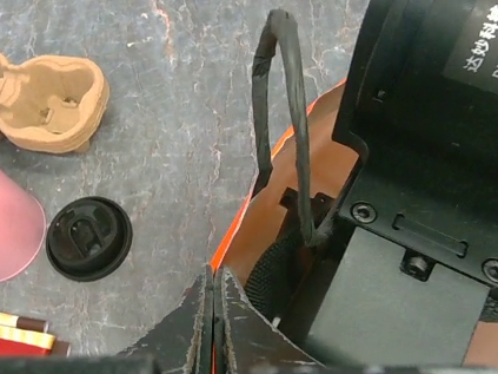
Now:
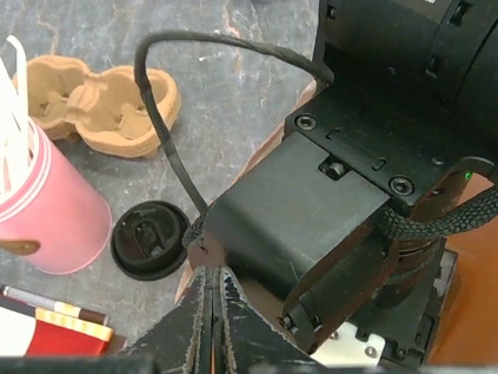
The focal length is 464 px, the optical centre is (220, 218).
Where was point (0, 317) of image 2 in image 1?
out of view
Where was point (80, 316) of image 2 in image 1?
[18, 325]
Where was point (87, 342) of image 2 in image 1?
[28, 352]
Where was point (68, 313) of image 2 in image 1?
[5, 323]
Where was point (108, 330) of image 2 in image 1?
[50, 337]
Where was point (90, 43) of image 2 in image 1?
[8, 32]
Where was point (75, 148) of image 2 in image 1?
[0, 146]
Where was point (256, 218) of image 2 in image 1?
moved
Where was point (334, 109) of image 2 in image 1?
moved
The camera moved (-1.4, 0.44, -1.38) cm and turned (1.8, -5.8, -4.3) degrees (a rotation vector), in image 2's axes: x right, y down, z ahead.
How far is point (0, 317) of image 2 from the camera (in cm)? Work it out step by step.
Match in image 1: out of view, so can't triangulate
Depth by eye ≈ 48.4 cm
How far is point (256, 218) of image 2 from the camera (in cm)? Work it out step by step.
Match in image 1: it moved, so can't triangulate
Depth by eye ≈ 13.5 cm
